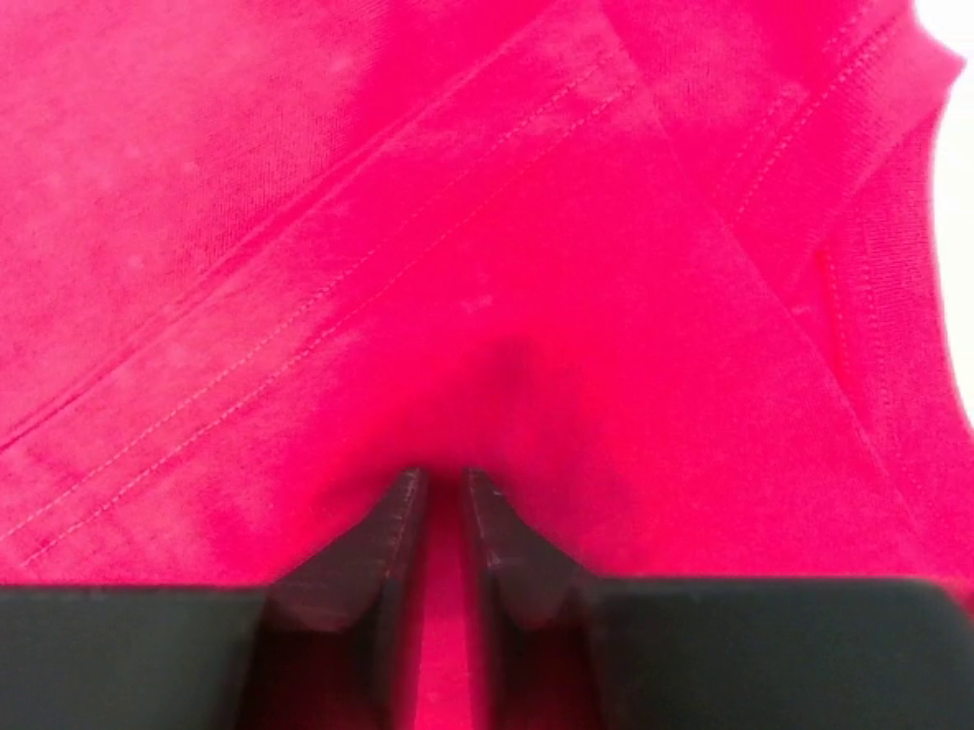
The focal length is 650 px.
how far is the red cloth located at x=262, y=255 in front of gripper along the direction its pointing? 28 millimetres
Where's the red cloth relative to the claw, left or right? left
